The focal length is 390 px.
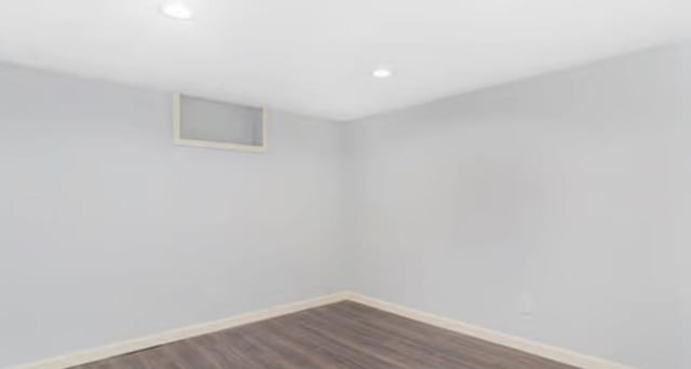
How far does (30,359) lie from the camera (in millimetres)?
2672

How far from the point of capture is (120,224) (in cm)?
306

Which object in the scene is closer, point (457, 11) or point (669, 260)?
point (457, 11)

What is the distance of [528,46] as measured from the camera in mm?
2447

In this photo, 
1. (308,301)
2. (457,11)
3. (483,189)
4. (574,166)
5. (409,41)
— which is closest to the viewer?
(457,11)

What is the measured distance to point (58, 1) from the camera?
186 centimetres

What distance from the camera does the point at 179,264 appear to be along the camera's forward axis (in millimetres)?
3350

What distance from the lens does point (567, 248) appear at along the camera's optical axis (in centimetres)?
282

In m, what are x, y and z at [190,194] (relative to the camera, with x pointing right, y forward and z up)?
(-1.37, 3.43, -0.09)

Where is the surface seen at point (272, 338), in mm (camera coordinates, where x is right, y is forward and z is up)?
(-629, 3348, -1328)

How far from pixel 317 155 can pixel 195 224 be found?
1567 millimetres

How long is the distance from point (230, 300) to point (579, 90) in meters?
3.40

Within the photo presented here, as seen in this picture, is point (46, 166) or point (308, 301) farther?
point (308, 301)

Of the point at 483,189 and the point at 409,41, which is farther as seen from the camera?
the point at 483,189

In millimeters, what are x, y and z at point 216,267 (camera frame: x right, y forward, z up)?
(-1188, 3570, -760)

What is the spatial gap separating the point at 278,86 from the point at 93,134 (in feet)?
4.80

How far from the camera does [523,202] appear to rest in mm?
3062

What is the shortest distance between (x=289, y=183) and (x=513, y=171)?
2.20 meters

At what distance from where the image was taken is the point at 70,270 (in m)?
2.85

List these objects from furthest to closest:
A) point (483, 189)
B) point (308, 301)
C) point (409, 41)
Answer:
point (308, 301)
point (483, 189)
point (409, 41)

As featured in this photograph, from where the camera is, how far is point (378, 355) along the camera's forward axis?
2.99 m

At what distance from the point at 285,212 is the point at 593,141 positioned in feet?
9.19

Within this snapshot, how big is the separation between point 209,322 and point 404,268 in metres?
1.93
